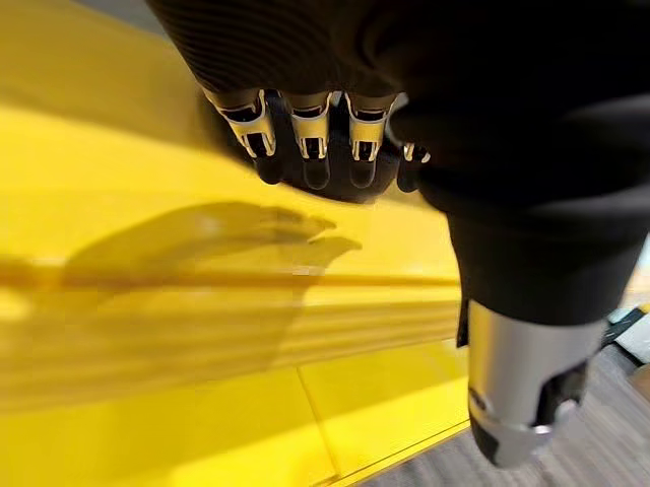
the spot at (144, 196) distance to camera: 12 centimeters
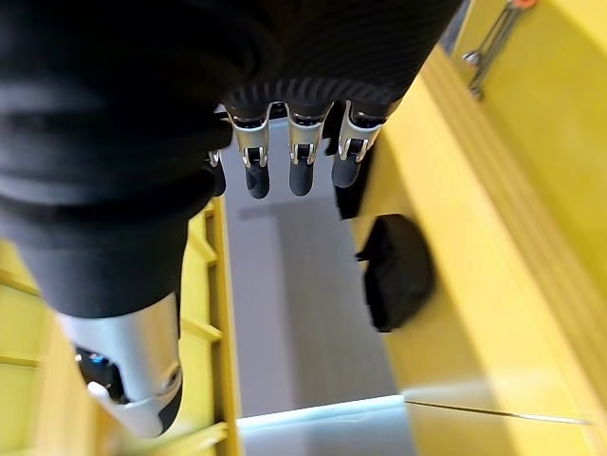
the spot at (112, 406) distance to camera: 7 centimeters
